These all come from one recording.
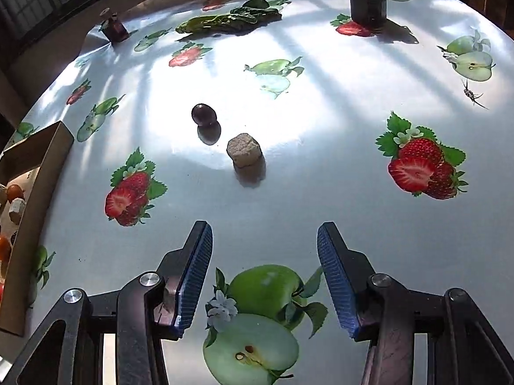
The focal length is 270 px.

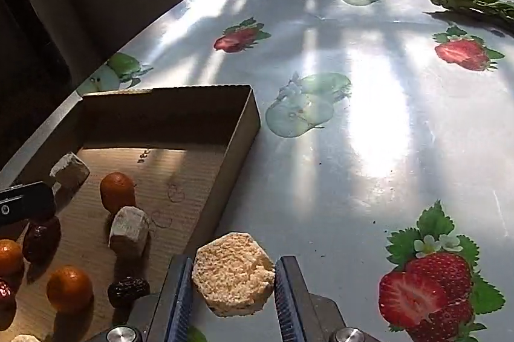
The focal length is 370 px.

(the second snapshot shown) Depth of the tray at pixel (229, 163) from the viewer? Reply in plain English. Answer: Roughly 260 millimeters from the viewpoint.
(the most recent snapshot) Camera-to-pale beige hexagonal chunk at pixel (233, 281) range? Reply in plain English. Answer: 114 millimeters from the camera.
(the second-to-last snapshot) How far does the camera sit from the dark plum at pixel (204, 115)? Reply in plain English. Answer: It's about 261 millimeters away.
